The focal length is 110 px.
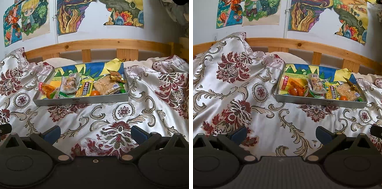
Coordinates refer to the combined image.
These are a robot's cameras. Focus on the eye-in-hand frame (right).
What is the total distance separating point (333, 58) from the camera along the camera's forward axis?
0.570 meters

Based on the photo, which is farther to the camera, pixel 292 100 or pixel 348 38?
pixel 348 38

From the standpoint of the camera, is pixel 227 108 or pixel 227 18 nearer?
pixel 227 108

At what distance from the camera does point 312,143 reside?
0.693 ft

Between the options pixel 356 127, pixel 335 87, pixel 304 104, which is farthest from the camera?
pixel 335 87

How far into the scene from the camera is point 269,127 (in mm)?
247

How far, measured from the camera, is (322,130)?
0.120m

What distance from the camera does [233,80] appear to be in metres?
0.378

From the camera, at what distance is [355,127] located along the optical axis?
0.861 feet

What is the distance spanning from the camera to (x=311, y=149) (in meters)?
0.195

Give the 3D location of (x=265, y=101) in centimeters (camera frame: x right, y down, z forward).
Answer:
(-7.0, 2.3, 34.3)

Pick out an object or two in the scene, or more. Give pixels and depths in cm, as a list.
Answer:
- bedspread [259, 119]: 26.4 cm

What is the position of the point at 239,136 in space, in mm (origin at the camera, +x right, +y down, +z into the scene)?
(-54, 47, 106)

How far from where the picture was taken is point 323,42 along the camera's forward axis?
0.582 metres

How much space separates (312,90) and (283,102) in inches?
4.27

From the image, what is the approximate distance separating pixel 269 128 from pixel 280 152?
7.4cm

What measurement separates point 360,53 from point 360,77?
0.212m

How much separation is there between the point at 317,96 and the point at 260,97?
0.188 m
